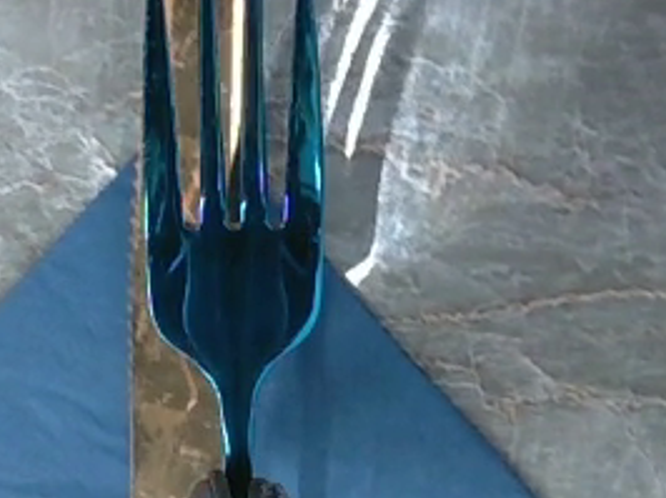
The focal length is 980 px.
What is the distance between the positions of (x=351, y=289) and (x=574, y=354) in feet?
0.111

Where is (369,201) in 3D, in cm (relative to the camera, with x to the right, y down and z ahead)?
(0.5, -0.7, 14.4)

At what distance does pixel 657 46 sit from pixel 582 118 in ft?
0.040

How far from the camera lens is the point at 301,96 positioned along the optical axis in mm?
131

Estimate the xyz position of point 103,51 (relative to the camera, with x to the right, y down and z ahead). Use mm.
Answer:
(-34, -29, 149)

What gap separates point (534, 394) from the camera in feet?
0.482

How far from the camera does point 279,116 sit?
137 mm

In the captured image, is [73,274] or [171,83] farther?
[73,274]

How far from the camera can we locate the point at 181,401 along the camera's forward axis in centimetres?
16.2

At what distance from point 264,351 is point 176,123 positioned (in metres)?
0.032

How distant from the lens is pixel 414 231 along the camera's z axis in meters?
0.144

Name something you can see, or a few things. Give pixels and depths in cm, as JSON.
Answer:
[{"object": "fork", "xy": [236, 238], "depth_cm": 13.0}]

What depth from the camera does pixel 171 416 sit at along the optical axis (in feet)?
0.539

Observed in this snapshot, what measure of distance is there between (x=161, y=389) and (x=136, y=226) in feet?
0.096

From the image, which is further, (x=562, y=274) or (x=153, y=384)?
(x=153, y=384)

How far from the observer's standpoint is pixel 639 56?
12.7 centimetres

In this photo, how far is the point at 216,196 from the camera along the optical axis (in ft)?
0.425
